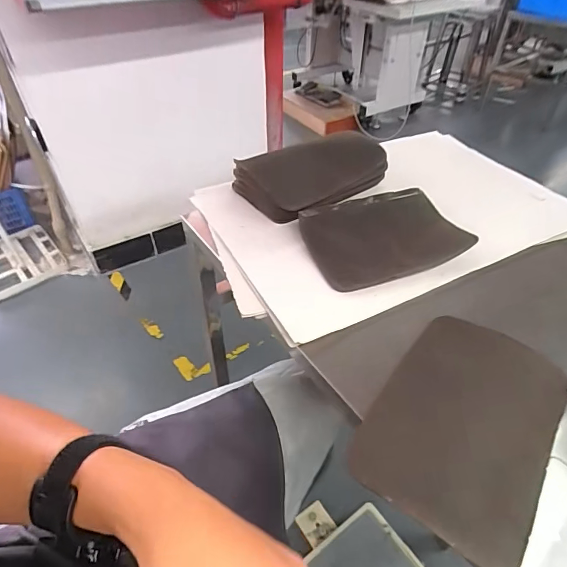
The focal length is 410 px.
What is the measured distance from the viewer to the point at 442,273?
1.770 feet

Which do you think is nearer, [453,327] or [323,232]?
[453,327]

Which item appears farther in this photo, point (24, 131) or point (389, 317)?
point (24, 131)

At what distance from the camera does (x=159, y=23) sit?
4.052 feet

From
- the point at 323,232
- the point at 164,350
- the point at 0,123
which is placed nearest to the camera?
the point at 323,232

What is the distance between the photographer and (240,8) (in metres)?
1.28

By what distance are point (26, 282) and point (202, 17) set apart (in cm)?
114.7

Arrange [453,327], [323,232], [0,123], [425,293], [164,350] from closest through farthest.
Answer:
[453,327]
[425,293]
[323,232]
[164,350]
[0,123]

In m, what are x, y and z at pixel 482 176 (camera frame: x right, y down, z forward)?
(0.358, -0.193, 0.735)

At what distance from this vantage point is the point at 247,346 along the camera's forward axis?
1385mm

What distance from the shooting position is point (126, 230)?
5.162 feet

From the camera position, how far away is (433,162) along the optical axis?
0.74 meters

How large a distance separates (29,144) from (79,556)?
208.4 centimetres

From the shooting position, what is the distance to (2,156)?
1623 millimetres

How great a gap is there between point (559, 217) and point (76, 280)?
5.215 ft

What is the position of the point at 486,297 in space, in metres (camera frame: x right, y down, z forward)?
(0.262, 0.018, 0.526)

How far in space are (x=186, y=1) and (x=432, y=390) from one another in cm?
122.9

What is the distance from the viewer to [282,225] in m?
0.61

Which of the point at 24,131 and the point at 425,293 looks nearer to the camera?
the point at 425,293

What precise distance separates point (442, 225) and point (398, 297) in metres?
0.17

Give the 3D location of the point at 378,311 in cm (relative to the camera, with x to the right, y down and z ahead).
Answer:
(11.6, 3.4, 49.6)

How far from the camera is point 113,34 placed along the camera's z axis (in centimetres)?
121.8

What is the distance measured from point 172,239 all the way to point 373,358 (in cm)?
135.7
